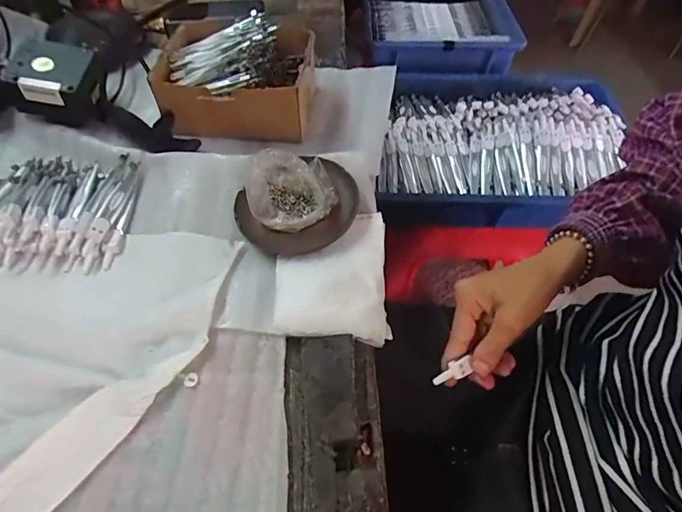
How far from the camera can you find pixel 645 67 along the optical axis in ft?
5.533

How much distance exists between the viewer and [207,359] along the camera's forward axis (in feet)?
1.171

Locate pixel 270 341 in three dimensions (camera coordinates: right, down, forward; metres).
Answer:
(-0.057, 0.069, 0.367)

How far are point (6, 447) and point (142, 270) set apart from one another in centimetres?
15.8

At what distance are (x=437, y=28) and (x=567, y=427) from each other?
2.519ft

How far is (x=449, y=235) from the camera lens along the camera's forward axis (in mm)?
681

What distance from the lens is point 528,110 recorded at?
0.662m

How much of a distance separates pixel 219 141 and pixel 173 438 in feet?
1.016

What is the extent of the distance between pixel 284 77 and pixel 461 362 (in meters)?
0.380

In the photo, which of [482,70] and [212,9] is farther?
[482,70]

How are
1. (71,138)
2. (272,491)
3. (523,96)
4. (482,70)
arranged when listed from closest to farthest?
(272,491) → (71,138) → (523,96) → (482,70)

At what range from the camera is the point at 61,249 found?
1.315ft

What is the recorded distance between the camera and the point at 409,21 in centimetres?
88.5

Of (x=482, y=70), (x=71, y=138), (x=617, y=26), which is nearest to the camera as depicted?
(x=71, y=138)

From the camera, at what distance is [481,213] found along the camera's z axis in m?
0.614

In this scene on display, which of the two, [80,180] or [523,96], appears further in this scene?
[523,96]

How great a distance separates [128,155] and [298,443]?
0.334 m

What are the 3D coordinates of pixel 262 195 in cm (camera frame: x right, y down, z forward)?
(-7.4, -5.7, 42.7)

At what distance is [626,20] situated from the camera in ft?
5.260

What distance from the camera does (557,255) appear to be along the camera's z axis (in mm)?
376

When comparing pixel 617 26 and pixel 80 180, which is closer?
pixel 80 180

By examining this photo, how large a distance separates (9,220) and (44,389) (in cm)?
15.6

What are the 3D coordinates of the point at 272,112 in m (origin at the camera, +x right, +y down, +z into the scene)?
(-0.073, -0.153, 0.486)
